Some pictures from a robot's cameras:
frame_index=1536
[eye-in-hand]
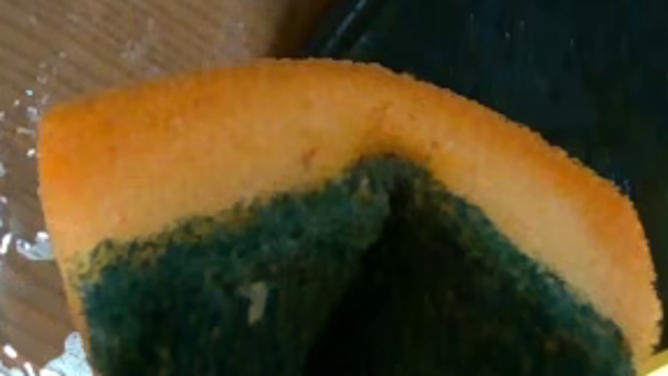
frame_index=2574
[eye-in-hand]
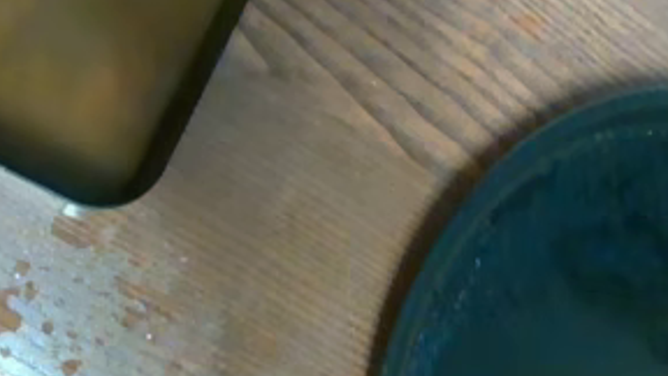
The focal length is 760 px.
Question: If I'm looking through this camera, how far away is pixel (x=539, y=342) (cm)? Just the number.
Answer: 36.9

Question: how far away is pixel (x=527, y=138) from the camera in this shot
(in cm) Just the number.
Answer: 36.0

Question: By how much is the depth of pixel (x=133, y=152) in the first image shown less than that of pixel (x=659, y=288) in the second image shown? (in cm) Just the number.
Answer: 32.7

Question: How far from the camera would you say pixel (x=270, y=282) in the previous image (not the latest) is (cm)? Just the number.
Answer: 6.3

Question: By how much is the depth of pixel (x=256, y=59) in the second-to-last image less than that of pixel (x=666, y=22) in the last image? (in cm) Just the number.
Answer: 20.2

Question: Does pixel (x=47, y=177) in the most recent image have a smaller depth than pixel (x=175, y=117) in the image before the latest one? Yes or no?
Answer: no

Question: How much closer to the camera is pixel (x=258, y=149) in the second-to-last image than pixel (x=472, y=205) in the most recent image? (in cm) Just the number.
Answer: 28.4

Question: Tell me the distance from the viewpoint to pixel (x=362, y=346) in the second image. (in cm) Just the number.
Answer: 34.1

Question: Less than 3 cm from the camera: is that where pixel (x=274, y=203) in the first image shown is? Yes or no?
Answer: no

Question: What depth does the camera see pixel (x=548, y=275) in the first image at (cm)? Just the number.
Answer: 6.7

